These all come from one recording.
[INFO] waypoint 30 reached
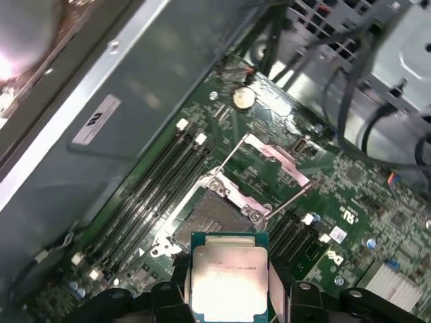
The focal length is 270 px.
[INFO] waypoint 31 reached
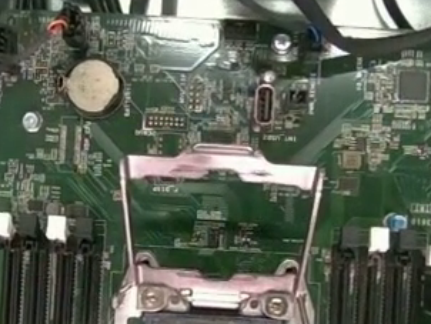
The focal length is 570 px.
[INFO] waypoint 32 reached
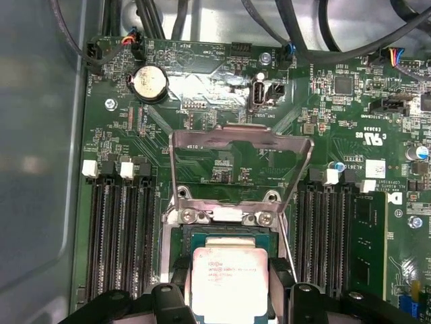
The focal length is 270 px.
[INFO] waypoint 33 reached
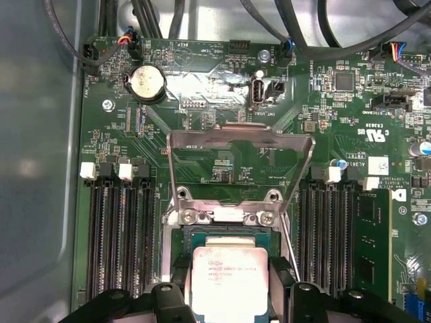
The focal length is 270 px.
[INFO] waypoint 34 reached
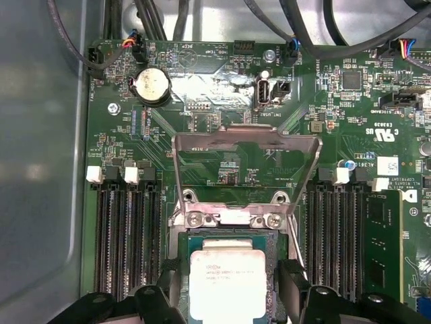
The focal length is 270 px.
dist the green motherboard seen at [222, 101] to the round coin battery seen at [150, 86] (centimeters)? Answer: About 4.5 cm.
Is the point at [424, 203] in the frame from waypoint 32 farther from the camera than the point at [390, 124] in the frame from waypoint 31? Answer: No.
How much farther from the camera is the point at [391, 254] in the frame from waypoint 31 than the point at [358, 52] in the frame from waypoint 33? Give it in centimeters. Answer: 3.9 cm.
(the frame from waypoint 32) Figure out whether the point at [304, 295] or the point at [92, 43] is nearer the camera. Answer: The point at [304, 295].
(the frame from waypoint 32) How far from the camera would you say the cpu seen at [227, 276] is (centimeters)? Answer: About 14.7 cm.
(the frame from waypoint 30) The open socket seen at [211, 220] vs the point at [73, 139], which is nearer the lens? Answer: The point at [73, 139].
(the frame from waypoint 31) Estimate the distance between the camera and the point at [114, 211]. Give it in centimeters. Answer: About 22.0 cm.
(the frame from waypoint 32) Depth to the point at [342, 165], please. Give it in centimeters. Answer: About 16.2 cm.
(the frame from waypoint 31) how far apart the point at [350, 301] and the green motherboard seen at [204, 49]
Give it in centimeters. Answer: About 11.3 cm.
